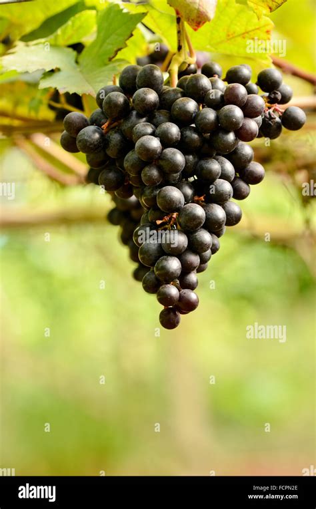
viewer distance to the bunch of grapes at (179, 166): 50 centimetres
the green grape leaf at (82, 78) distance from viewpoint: 60 centimetres
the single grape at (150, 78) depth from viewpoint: 52 centimetres
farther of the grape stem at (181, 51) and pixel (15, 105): pixel (15, 105)
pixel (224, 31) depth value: 60 centimetres
